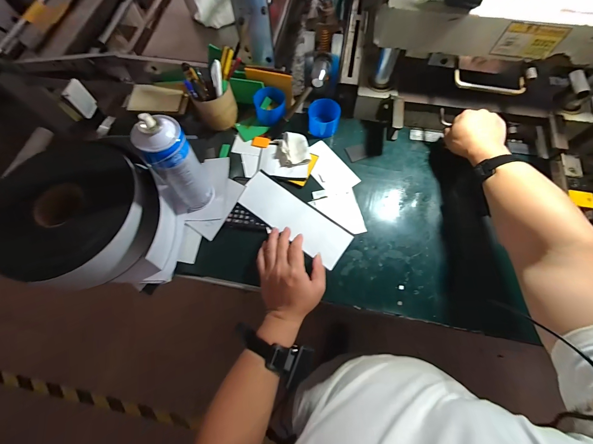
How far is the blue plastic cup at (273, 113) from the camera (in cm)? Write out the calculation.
Edges: (269, 86), (269, 127)
True span ≈ 8.9 cm
Span in pixels = 127 − 86 = 41 px
Focal length ≈ 260 px
Depth = focal length × true span / span in pixels = 260 × 8.9 / 41 = 56.4 cm
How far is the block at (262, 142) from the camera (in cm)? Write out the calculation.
Edges: (252, 140), (269, 144)
True span ≈ 3.9 cm
Span in pixels = √((269 − 252)² + (144 − 140)²) = 17 px
Depth = focal length × true span / span in pixels = 260 × 3.9 / 17 = 59.6 cm
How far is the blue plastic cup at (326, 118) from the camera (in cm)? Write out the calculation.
Edges: (324, 98), (324, 138)
True span ≈ 8.8 cm
Span in pixels = 138 − 98 = 40 px
Depth = focal length × true span / span in pixels = 260 × 8.8 / 40 = 57.2 cm
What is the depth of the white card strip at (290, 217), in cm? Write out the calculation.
Edges: (245, 185), (343, 254)
True span ≈ 23.0 cm
Span in pixels = √((343 − 245)² + (254 − 185)²) = 120 px
Depth = focal length × true span / span in pixels = 260 × 23.0 / 120 = 49.8 cm
